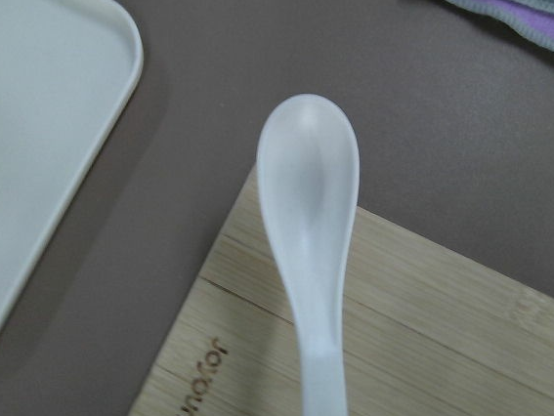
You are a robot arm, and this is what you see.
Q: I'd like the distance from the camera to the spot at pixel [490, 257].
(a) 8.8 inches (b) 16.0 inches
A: (a)
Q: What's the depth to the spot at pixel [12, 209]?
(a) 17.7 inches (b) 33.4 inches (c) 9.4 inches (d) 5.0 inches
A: (c)
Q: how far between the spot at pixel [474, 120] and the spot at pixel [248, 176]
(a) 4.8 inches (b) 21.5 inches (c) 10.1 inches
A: (a)
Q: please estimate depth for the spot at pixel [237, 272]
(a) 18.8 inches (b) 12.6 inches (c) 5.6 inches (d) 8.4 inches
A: (d)
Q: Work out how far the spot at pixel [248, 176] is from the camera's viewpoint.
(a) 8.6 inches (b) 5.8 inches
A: (a)
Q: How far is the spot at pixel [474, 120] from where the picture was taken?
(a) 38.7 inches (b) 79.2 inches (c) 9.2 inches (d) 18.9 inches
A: (c)
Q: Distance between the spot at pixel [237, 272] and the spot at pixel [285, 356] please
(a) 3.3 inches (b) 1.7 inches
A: (b)
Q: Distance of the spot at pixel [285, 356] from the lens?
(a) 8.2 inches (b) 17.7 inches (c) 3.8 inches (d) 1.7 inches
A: (a)
